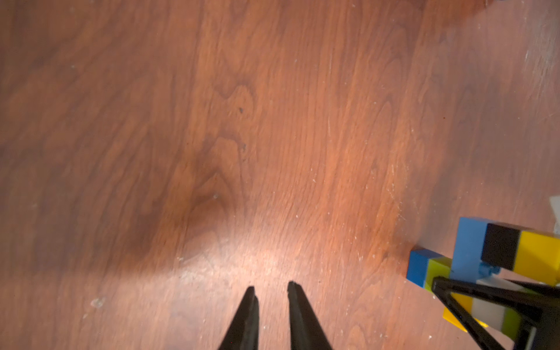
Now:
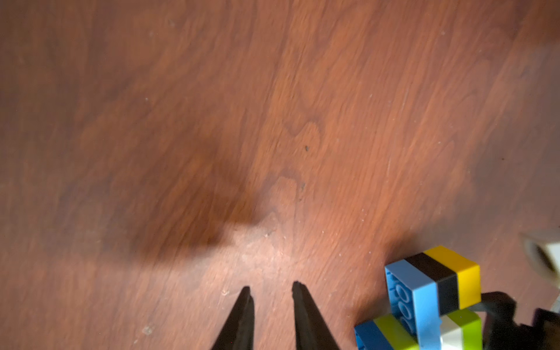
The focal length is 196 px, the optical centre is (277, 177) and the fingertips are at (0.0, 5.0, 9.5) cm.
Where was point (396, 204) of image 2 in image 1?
[345, 163]
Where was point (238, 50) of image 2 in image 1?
[158, 23]
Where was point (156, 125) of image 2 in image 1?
[85, 91]
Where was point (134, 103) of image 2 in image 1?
[61, 70]
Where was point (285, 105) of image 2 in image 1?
[212, 70]
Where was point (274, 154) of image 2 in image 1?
[209, 116]
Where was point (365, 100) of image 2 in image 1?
[291, 65]
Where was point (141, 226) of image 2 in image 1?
[79, 189]
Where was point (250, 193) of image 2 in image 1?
[190, 154]
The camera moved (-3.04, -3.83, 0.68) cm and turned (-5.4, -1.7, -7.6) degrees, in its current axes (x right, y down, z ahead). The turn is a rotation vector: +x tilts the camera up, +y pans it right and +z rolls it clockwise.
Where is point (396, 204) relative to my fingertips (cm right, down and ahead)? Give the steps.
Match in image 1: (345, 163)
Lens distortion: small
With the camera's turn undone = (345, 163) rotated by (5.4, 1.7, 7.6) degrees = (355, 154)
Disparity in y = 154 - 204 = -50 px
Pixels from centre = 154 - 177 = -23 px
Depth = (focal length * move down - pixels from centre * move ahead) / disparity = (196 * (-3.83) - (-23) * 0.68) / (-50) = (-750.68 - (-15.64)) / (-50) = -735.04 / (-50) = 14.7 cm
Right of the camera = (x - centre x) * depth / focal length = (396 - 277) * 14.7 / 196 = 8.9 cm
Down from the camera = (y - centre y) * depth / focal length = (204 - 177) * 14.7 / 196 = 2.0 cm
From the fingertips = (right, down, depth) - fingertips = (8.9, 2.0, 14.7) - (0.0, 5.0, 9.5) = (8.9, -3.0, 5.2) cm
Between the fingers? no
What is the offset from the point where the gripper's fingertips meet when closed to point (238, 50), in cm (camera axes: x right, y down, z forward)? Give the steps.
Match in image 1: (158, 23)
Lens distortion: small
With the camera's turn undone = (158, 23) rotated by (5.4, 1.7, 7.6) degrees = (180, -22)
Disparity in y = -22 - 50 = -72 px
Pixels from centre = -22 - 177 = -199 px
Depth = (focal length * move down - pixels from centre * move ahead) / disparity = (196 * (-3.83) - (-199) * 0.68) / (-72) = (-750.68 - (-135.32)) / (-72) = -615.36 / (-72) = 8.5 cm
Right of the camera: about -1.7 cm
Down from the camera: about -5.2 cm
From the fingertips = (right, down, depth) - fingertips = (-1.7, -5.2, 8.5) - (0.0, 5.0, 9.5) = (-1.7, -10.2, -1.0) cm
Between the fingers? no
